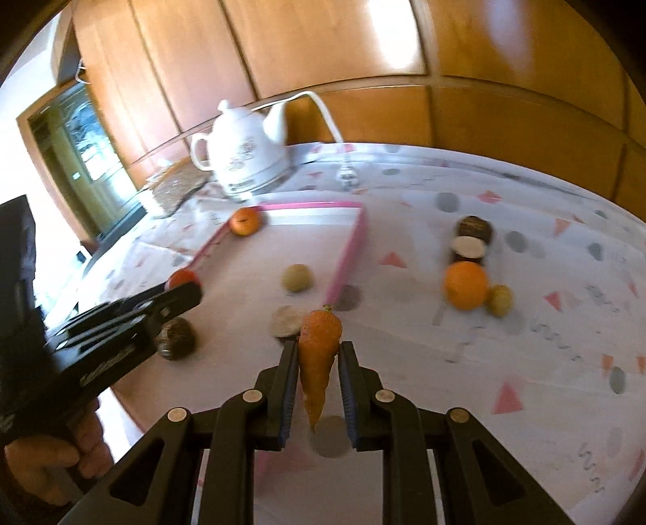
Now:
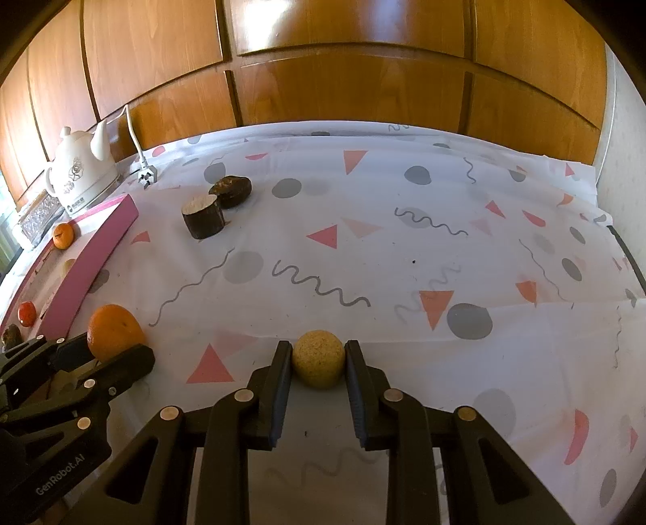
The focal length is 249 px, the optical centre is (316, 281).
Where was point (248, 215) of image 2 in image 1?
[496, 263]
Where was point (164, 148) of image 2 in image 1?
[352, 147]
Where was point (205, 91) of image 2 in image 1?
[399, 100]
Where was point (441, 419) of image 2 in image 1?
on the gripper
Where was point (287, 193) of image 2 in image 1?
[518, 248]
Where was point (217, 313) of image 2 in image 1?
[504, 357]
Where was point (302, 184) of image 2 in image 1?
[525, 240]
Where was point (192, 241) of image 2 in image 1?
hidden
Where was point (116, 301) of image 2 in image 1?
[392, 330]
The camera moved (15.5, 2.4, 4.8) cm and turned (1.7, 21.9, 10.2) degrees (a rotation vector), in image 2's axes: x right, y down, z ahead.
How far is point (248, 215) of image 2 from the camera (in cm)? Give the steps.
Match in image 1: (496, 263)
Lens distortion: too large to triangulate
Depth ≈ 21.7 cm
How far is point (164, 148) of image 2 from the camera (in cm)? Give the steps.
Match in image 1: (352, 147)
Lens distortion: too large to triangulate
Depth ≈ 35.4 cm
